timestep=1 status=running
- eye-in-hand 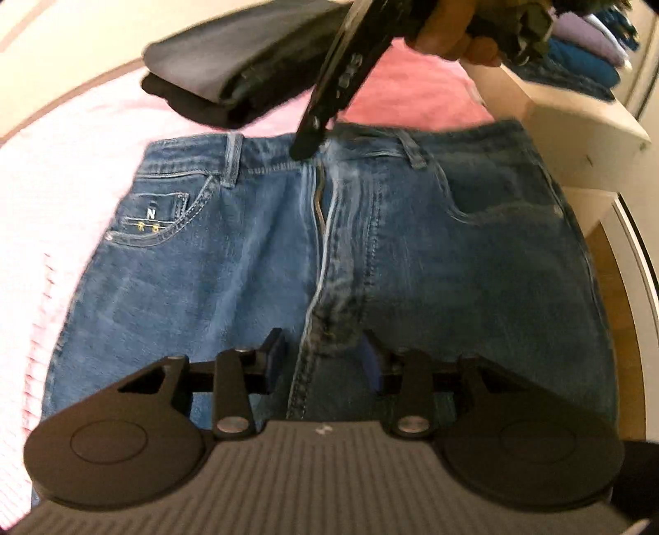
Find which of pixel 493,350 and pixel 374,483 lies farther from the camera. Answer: pixel 493,350
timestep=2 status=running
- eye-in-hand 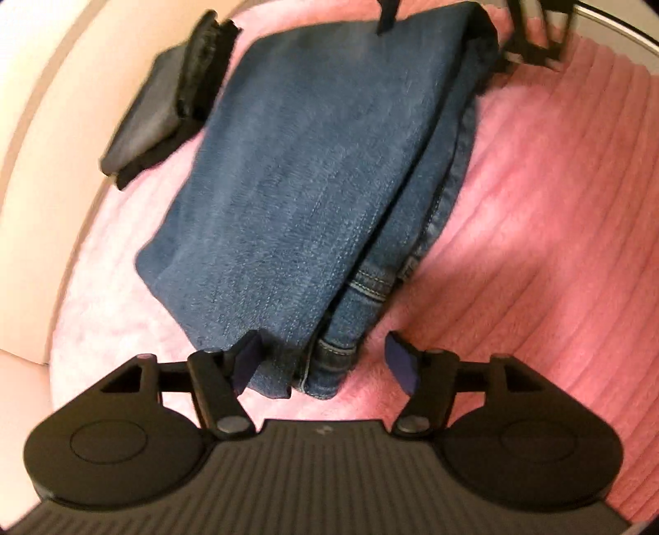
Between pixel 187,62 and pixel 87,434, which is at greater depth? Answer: pixel 187,62
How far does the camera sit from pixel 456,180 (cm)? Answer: 16.8
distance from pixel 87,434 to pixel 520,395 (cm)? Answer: 10.8
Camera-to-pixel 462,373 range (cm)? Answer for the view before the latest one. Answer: 8.7
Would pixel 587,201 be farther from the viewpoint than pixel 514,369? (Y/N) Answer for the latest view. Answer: Y.
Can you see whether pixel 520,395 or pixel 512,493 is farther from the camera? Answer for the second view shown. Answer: pixel 520,395
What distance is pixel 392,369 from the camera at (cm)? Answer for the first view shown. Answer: 10.0
